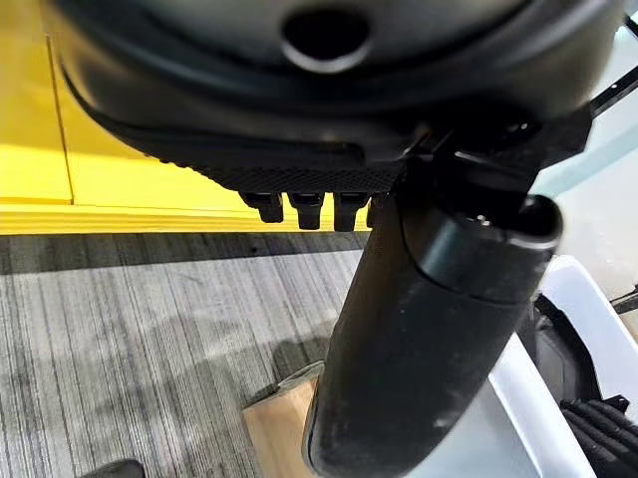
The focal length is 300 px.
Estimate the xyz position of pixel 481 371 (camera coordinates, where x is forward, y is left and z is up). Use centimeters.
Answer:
(8.1, -4.0, -3.3)

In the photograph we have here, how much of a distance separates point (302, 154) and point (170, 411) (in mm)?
518

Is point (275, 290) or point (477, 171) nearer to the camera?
point (477, 171)

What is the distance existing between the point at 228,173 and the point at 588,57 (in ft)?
0.25

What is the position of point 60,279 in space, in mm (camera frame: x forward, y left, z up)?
(452, 411, -43)

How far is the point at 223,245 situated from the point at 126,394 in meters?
0.30

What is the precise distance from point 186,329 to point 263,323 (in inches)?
5.30

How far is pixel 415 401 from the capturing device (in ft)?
0.28

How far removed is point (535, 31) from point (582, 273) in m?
0.60

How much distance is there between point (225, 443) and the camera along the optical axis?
1.512ft

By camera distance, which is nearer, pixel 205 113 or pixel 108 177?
pixel 205 113

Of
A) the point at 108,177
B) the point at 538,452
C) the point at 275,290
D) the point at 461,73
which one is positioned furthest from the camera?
the point at 275,290

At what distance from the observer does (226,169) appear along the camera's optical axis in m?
0.07

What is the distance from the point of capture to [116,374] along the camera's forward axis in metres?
0.43

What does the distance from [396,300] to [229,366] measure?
512mm

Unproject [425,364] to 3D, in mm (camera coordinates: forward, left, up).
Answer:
(80, -24, -30)

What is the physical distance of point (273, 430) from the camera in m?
0.50

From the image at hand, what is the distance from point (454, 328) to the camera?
0.244ft

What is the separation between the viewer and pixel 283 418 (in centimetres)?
50.6

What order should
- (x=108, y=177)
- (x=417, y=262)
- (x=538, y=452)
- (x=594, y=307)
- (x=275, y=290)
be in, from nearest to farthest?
(x=417, y=262), (x=538, y=452), (x=108, y=177), (x=594, y=307), (x=275, y=290)

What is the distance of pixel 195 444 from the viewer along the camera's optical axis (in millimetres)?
443

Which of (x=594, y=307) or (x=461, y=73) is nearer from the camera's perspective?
(x=461, y=73)

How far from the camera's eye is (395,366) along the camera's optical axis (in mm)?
83
